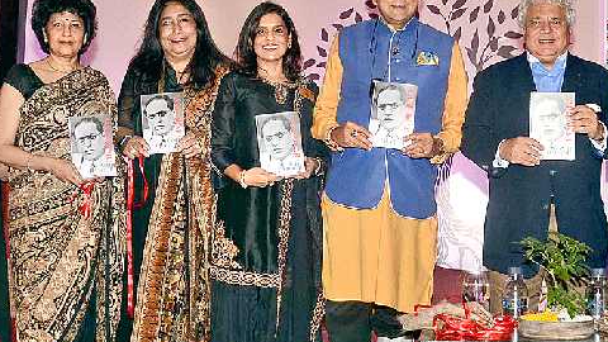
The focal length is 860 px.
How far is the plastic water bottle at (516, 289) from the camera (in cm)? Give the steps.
Opposite edges: (514, 266), (516, 318)
Physical size ≈ 18.0 cm
Size in the image = √((516 - 514)² + (318 - 266)²) = 52 px
Distance from the camera = focal length × physical size / size in the image = 860 × 18.0 / 52 = 297.7 cm
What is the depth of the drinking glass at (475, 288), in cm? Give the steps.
Opposite edges: (484, 273), (484, 307)
Physical size ≈ 11.8 cm
Size in the image = 307 - 273 = 34 px
Distance from the camera = focal length × physical size / size in the image = 860 × 11.8 / 34 = 298.5 cm
